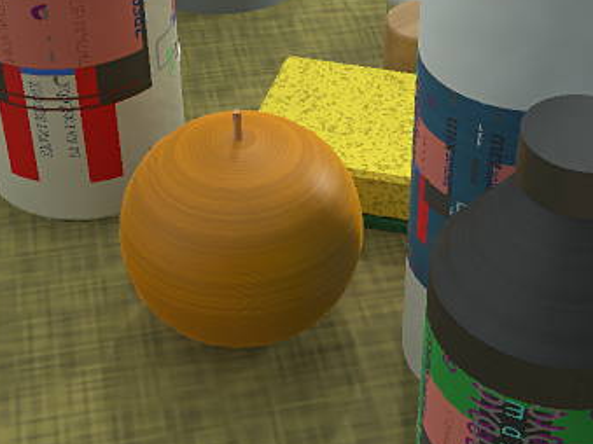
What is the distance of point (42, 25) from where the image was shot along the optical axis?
40.9 centimetres

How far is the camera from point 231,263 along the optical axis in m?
0.371

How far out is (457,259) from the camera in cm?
29.6

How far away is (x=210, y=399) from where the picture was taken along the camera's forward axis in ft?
1.313

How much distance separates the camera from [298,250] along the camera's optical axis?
1.230ft

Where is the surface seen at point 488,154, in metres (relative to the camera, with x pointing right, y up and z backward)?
(0.051, 0.018, -0.332)

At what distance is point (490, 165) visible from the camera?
13.15 inches

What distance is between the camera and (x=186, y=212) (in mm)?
374

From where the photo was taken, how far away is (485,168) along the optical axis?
335mm

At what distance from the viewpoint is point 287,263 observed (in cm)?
37.4
